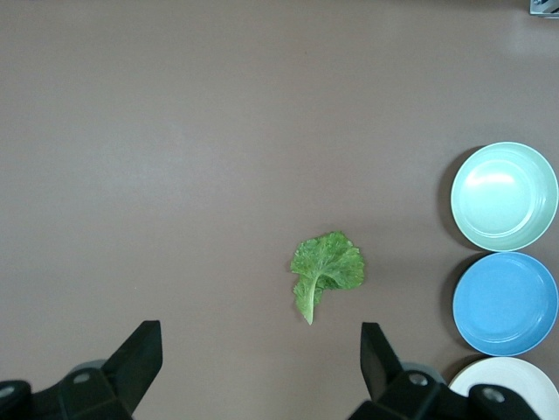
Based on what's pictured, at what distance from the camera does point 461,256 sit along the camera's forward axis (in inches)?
25.23

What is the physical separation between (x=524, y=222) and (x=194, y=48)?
68.8cm

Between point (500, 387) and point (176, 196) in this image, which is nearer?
point (500, 387)

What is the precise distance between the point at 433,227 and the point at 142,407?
2.155 feet

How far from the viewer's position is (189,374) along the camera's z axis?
648mm

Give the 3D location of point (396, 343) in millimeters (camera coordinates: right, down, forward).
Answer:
(220, 250, 651)

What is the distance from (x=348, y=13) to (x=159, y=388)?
0.783 metres

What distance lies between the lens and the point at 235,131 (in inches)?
24.24

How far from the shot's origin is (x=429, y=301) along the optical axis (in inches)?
25.43

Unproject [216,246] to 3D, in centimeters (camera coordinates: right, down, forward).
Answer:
(-12.3, 6.0, 63.0)

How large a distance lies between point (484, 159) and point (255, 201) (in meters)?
0.426

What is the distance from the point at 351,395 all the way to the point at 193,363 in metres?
0.313

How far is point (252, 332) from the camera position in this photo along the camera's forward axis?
644 mm

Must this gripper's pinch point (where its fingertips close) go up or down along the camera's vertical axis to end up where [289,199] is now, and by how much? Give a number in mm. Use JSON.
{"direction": "up", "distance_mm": 88}

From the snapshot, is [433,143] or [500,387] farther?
[433,143]

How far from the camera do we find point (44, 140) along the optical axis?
61.0 centimetres

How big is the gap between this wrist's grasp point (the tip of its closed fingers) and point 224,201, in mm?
478

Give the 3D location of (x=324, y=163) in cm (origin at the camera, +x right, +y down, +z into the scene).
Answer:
(7.8, -9.3, 62.4)

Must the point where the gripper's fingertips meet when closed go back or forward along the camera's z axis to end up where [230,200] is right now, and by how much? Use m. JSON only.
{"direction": "forward", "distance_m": 0.461}

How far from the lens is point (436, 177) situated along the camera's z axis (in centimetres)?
62.9

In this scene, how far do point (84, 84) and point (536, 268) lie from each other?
2.947ft

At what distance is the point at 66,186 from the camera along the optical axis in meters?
0.617

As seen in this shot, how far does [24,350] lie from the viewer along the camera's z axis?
0.637 m

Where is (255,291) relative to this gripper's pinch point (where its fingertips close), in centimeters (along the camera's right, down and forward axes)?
(-4.0, 8.5, 47.4)

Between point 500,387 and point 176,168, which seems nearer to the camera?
point 500,387
